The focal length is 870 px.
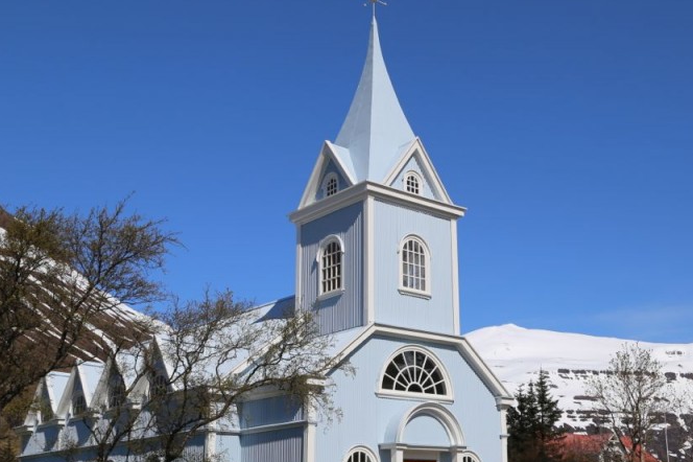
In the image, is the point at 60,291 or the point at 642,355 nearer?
the point at 60,291

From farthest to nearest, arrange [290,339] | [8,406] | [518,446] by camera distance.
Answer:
[518,446] > [290,339] > [8,406]

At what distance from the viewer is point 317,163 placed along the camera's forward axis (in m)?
28.5

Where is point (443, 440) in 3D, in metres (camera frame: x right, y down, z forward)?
(2.77, 6.01, 24.47)

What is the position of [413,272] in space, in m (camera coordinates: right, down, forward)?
(2.07, 1.27, 26.53)

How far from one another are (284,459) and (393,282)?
625 centimetres

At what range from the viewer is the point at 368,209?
25823 millimetres

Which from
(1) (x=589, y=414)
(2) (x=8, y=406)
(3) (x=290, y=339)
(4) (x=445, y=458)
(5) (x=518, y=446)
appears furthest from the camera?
(1) (x=589, y=414)

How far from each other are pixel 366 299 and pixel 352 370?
257cm

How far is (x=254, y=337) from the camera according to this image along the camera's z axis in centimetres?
2016

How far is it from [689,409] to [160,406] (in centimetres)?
4180

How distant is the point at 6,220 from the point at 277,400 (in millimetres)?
9131

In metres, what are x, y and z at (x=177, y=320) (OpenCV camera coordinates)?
(-3.61, 1.93, 18.93)

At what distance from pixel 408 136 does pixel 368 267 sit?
558cm

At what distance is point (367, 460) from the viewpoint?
75.6ft

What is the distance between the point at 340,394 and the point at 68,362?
7149mm

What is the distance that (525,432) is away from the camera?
41203 mm

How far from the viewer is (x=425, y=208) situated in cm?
2720

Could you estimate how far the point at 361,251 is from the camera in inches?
1011

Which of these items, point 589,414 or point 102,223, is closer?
point 102,223

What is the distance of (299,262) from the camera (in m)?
28.4

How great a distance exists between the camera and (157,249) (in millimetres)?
17968

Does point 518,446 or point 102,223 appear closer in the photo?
point 102,223
